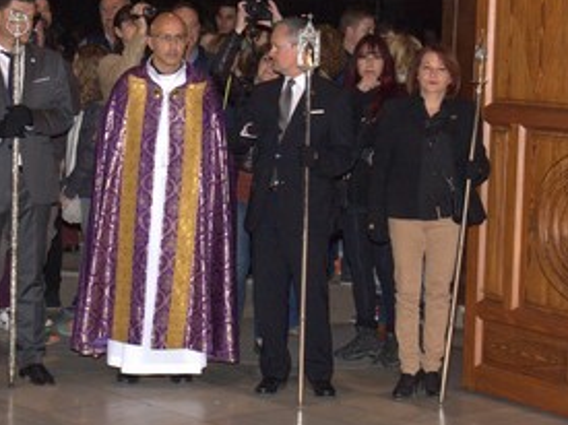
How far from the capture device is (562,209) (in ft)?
26.0

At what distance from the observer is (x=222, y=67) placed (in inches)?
363

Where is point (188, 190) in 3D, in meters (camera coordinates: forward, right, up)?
(8.32, -0.46, 0.11)

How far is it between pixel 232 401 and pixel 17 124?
64.8 inches

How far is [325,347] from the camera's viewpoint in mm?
8261

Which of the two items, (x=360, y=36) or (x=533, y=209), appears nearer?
(x=533, y=209)

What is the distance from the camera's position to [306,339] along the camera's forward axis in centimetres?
832

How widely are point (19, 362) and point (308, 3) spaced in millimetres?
21706

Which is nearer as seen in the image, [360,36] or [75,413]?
[75,413]

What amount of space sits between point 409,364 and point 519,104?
135 cm

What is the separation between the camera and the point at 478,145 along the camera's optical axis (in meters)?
8.18

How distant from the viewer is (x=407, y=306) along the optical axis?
325 inches

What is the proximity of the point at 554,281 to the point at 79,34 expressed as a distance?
9.03m

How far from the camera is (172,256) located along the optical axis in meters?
8.35

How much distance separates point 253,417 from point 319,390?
586 mm

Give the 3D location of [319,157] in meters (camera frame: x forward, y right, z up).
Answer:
(8.00, 0.16, 0.25)

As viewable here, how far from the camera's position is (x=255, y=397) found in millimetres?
8219

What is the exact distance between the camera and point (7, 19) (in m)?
7.95

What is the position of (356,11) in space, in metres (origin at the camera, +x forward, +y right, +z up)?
(10.00, 0.42, 1.17)

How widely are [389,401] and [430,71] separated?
1584 mm
